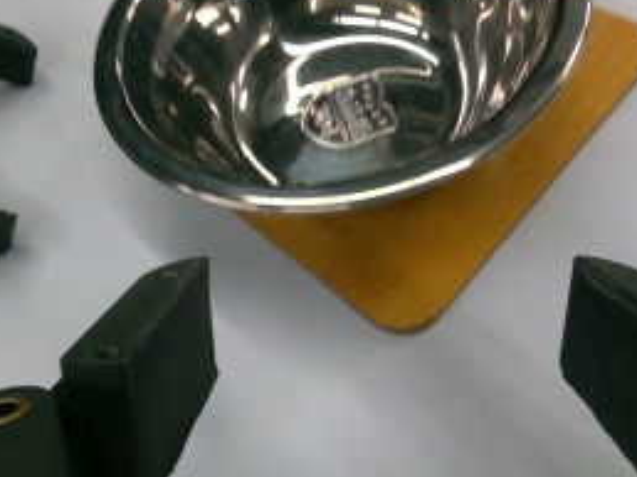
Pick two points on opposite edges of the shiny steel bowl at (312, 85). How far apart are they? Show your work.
Actual size ≈ 12.1 cm
Edge pixels: (97, 87), (559, 87)
Size in pixels = 559 − 97 = 462 px
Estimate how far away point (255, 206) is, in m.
0.12
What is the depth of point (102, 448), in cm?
6.9
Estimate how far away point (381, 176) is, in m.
0.12
